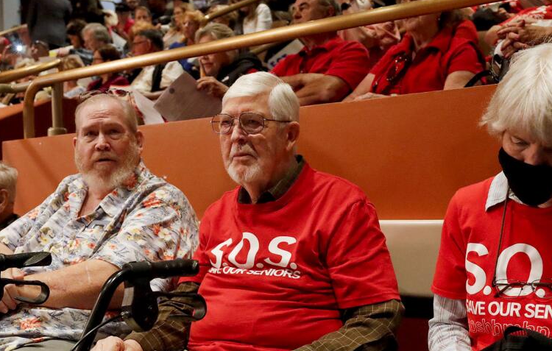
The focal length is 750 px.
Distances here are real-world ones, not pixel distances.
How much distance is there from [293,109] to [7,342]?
111 centimetres

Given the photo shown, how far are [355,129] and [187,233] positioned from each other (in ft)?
2.17

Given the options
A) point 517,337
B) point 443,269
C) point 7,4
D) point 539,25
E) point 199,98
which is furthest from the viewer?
point 7,4

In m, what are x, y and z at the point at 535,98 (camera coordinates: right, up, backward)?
(0.52, 0.15, -1.52)

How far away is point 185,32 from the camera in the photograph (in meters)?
5.86

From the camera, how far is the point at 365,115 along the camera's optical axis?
2502 millimetres

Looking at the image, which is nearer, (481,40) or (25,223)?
(25,223)

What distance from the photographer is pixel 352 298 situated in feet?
6.30

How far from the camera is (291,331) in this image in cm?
194

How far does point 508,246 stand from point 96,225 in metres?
1.43

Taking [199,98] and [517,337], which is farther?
[199,98]

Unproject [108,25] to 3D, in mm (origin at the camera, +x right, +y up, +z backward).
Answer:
(-2240, 2004, -10127)

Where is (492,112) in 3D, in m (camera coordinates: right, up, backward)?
(0.47, 0.14, -1.66)

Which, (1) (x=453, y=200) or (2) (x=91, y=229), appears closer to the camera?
(1) (x=453, y=200)

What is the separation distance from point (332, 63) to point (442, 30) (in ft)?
2.17

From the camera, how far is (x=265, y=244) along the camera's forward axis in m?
2.05

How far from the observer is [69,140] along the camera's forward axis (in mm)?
3601

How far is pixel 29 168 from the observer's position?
384 centimetres

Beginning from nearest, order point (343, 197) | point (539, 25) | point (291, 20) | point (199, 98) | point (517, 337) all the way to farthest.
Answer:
point (517, 337) → point (343, 197) → point (539, 25) → point (199, 98) → point (291, 20)

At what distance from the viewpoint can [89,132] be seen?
8.68 ft

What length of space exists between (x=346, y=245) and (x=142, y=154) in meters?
1.56

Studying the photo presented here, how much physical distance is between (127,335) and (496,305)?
106 cm

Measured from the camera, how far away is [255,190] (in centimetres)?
218
